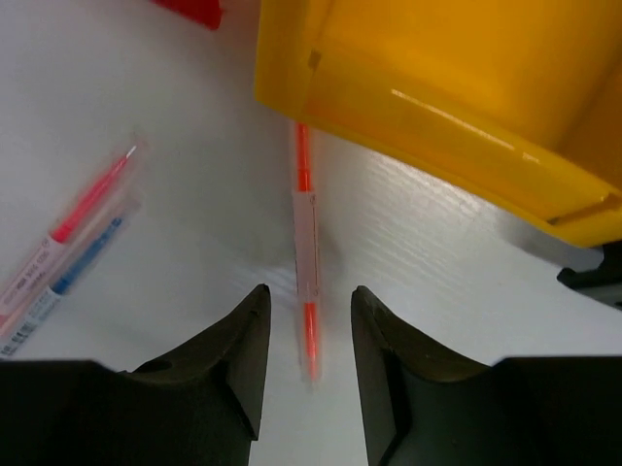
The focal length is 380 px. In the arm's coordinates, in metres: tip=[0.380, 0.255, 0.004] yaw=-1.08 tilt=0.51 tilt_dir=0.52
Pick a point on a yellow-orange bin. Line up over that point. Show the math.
Yellow-orange bin: pixel (493, 94)
Where the gripper would land: (311, 275)
Error right in the picture ≈ 0.066 m
Error up in the picture ≈ 0.073 m
Picture right, in the arm's axes = (cos(yaw), sin(yaw)) = (cos(-1.08), sin(-1.08)) = (0.471, -0.882)
Picture up, in the arm's axes = (-sin(yaw), cos(yaw)) = (0.882, 0.471)
Move = error right × picture right + error up × picture up = 0.066 × (0.471, -0.882) + 0.073 × (0.882, 0.471) = (0.095, -0.024) m
Goal = tip + move = (0.380, 0.255) + (0.095, -0.024) = (0.475, 0.231) m
Distance to move = √(0.095² + (-0.024)²) = 0.098 m
Already lined up (within 0.02 m)? 0.098 ≥ 0.02, so no
